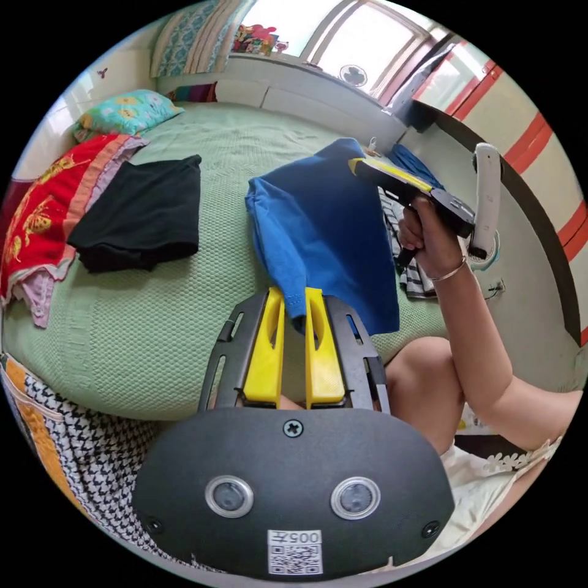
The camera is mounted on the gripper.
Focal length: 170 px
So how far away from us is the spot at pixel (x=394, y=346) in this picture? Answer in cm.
around 41.5cm

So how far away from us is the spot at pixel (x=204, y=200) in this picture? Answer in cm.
around 34.9cm

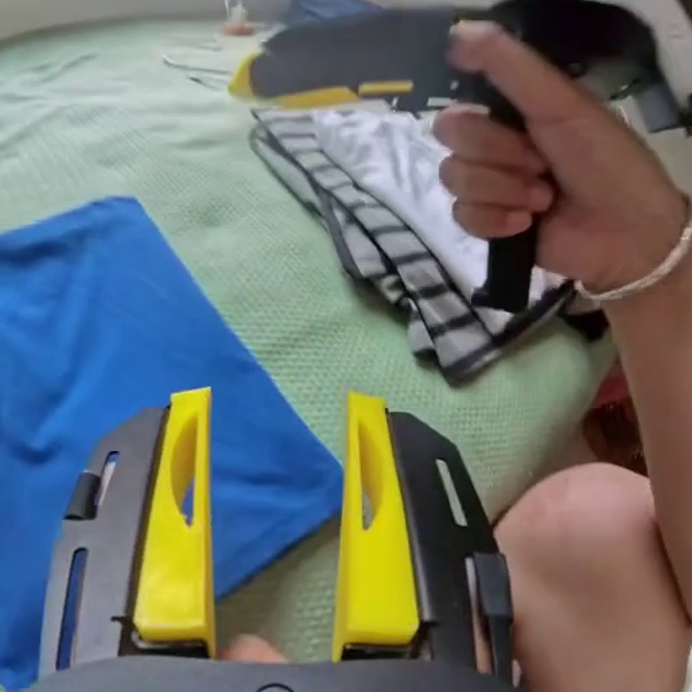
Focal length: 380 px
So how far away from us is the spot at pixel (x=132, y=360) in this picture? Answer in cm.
around 27.9cm

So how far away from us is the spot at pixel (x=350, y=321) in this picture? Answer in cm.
around 41.3cm

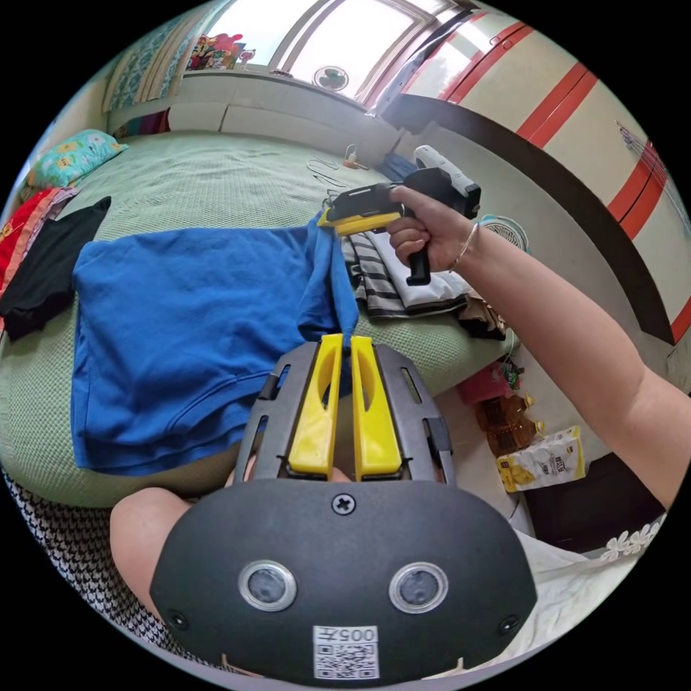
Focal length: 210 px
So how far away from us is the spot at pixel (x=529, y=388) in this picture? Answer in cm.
around 114.1cm

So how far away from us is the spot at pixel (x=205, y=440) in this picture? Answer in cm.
around 20.2cm

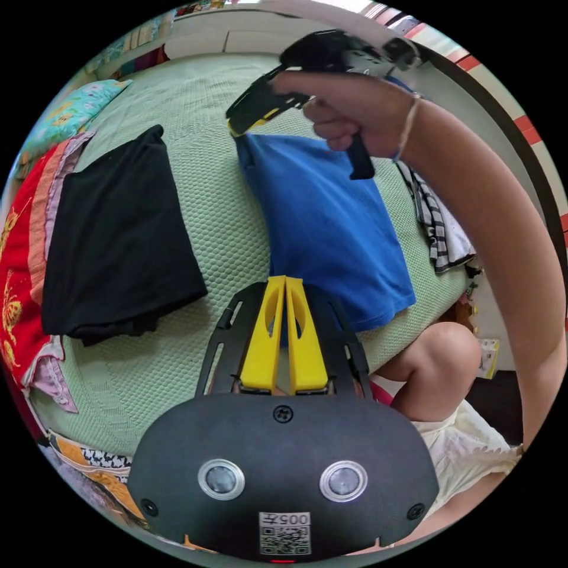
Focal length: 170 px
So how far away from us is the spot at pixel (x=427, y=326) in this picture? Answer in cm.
around 37.3cm

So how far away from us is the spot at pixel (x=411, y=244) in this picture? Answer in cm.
around 36.9cm

